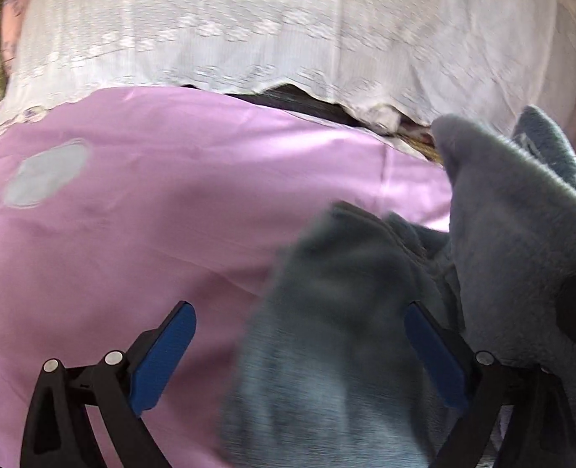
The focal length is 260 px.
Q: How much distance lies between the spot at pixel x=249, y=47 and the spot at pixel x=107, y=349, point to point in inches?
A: It comes to 22.1 in.
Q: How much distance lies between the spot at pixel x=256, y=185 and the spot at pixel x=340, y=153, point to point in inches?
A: It comes to 6.2 in.
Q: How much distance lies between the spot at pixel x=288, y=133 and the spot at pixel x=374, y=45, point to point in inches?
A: It comes to 11.3 in.
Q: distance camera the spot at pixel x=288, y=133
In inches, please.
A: Looks like 14.8 in.
